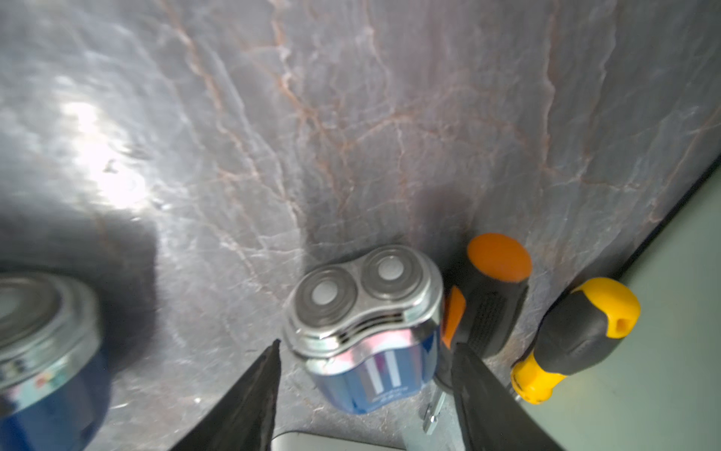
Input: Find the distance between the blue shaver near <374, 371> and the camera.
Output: 3.3 inches
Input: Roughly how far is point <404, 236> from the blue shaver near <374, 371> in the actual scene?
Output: 1.9 inches
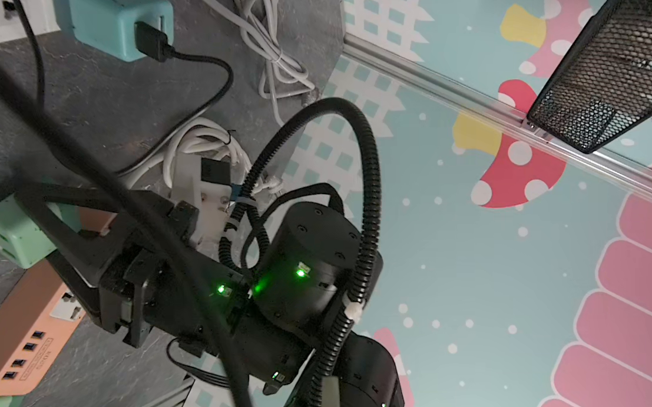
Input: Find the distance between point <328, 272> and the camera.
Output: 8.5 inches
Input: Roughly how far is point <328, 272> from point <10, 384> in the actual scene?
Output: 10.4 inches
